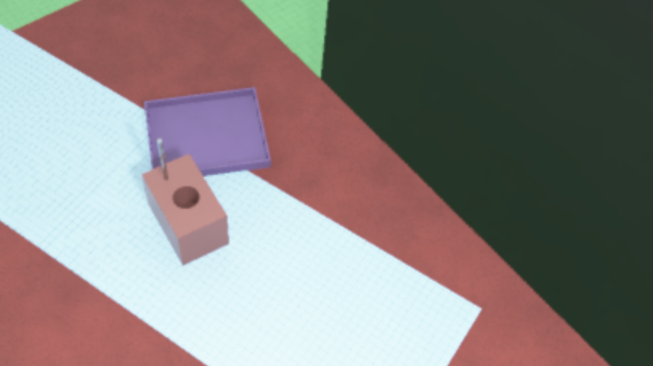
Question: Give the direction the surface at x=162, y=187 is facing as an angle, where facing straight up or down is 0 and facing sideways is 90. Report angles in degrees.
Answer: 2

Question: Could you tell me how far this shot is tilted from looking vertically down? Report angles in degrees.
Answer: 34

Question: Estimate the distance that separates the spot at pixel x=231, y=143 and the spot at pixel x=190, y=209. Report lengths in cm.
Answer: 13.8

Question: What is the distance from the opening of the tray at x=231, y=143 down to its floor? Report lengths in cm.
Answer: 1.0

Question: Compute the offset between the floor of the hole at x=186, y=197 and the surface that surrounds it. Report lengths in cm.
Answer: 3.0

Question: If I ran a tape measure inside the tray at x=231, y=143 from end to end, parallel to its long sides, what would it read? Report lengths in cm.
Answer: 12.4

